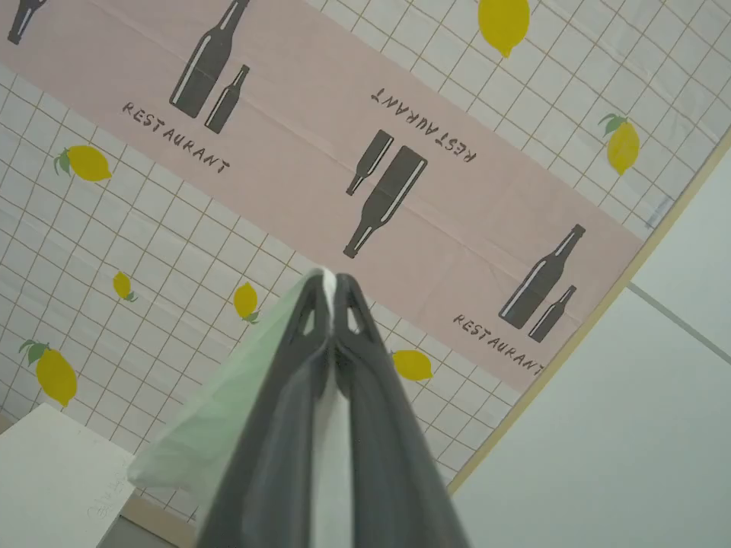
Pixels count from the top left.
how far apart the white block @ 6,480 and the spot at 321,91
about 27.8 inches

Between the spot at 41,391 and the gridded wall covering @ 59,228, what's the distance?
about 11.6 inches

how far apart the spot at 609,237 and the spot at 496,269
about 7.0 inches

